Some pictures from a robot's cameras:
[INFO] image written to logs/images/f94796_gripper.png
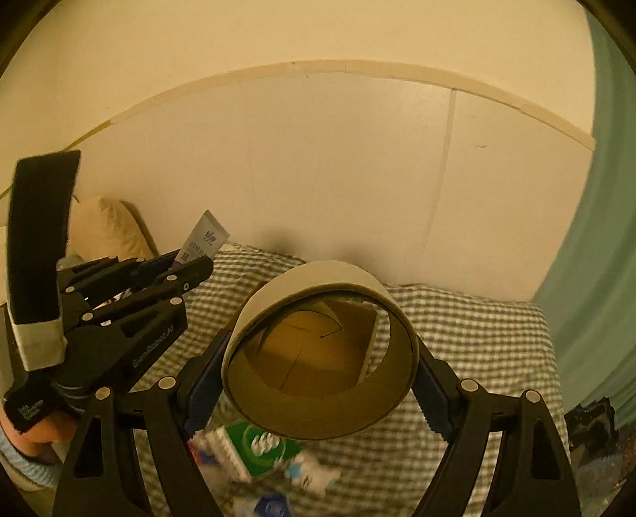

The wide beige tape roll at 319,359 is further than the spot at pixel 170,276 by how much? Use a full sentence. The depth gap between the spot at pixel 170,276 and the farther wide beige tape roll at 319,359 is 25.7 centimetres.
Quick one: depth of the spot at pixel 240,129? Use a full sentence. The spot at pixel 240,129 is at a depth of 43.0 centimetres.
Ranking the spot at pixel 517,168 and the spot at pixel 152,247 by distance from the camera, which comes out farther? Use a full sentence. Comparing how far the spot at pixel 517,168 and the spot at pixel 152,247 are from the camera, the farther is the spot at pixel 152,247.
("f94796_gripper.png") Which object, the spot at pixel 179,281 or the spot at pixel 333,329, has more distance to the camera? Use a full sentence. Ranking the spot at pixel 179,281 and the spot at pixel 333,329 by depth, the farther comes out as the spot at pixel 333,329.
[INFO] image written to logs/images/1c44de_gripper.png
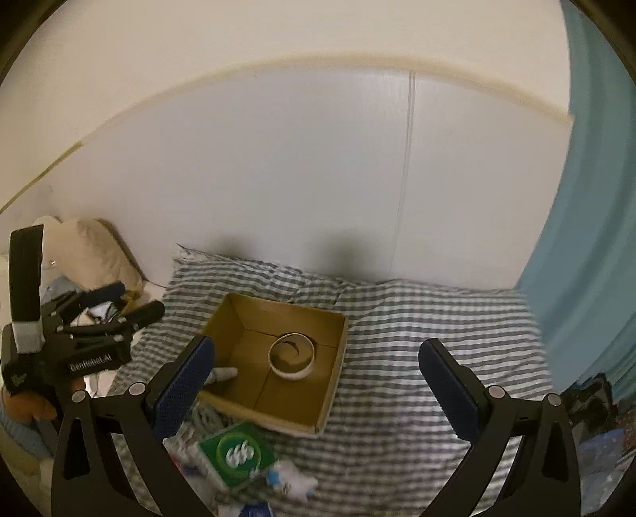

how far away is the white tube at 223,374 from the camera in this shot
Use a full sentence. The photo places the white tube at 223,374 at a depth of 36.0 centimetres.
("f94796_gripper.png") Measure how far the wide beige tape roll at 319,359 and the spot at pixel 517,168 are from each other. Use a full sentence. Going straight from the wide beige tape roll at 319,359 to the spot at pixel 517,168 covers 48.6 centimetres.
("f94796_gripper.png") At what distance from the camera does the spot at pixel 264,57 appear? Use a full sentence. The camera depth at the spot at pixel 264,57 is 32.8 centimetres.
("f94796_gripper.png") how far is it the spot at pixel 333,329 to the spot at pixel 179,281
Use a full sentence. The straight-line distance between the spot at pixel 333,329 and the spot at pixel 179,281 is 32.0 centimetres.
